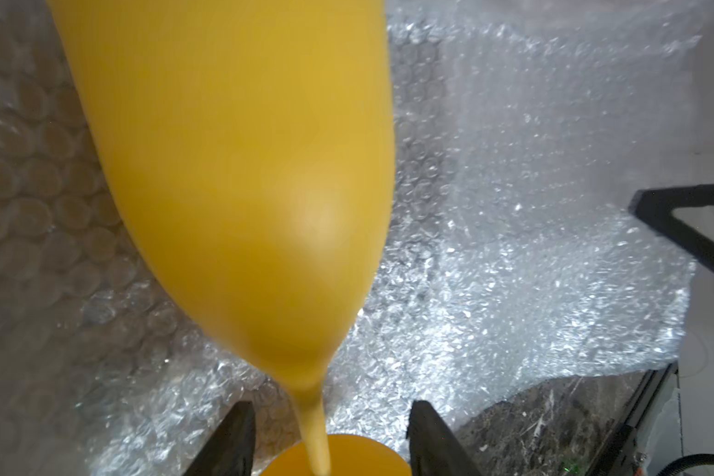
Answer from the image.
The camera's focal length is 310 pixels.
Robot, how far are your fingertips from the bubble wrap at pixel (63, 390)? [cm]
9.2 cm away.
